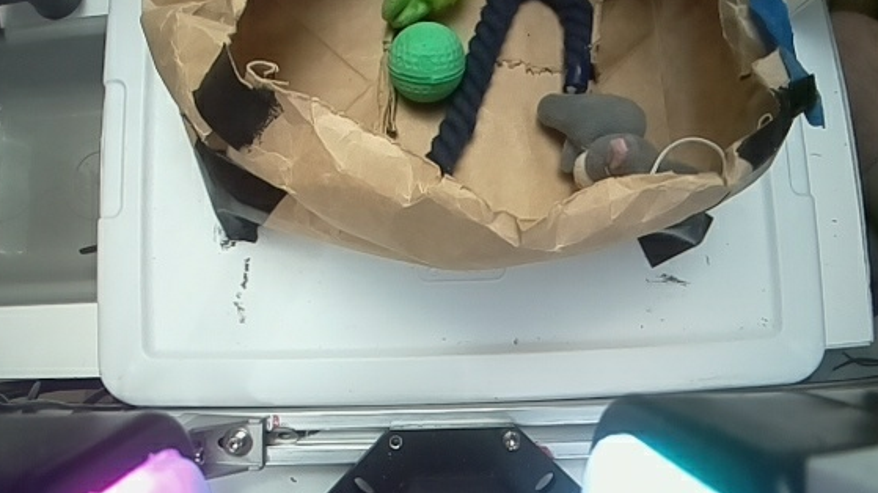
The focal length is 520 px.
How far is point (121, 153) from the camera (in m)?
0.298
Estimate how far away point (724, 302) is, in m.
0.278
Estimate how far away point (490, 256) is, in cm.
18.0
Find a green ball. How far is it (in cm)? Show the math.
Pixel: (428, 51)
Endpoints: (426, 22), (426, 102)
Span in the image = 102 − 22 = 80 px
Actual span ≈ 3.9 cm
Depth = focal length × actual span ÷ span in the image = 520 × 3.9 ÷ 80 = 25.4 cm
